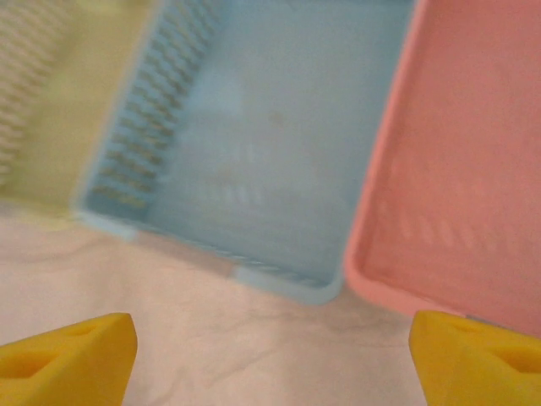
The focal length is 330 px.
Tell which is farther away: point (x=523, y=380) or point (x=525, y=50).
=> Point (x=525, y=50), I'd say.
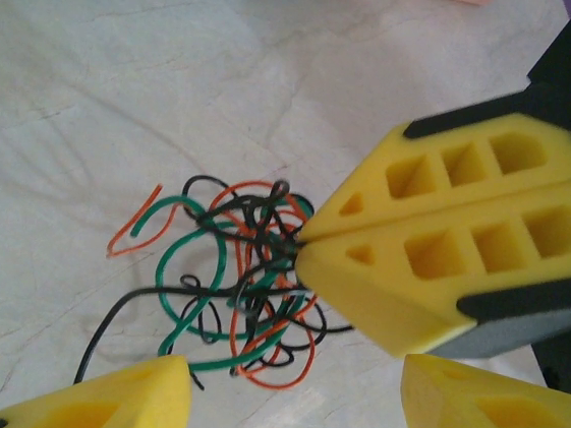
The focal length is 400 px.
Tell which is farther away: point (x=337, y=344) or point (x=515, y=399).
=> Point (x=337, y=344), I'd say.
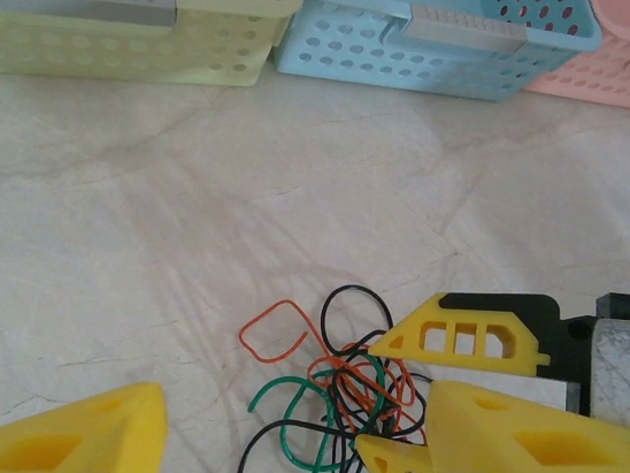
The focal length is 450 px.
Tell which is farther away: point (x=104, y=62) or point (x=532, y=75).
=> Point (x=532, y=75), I'd say.
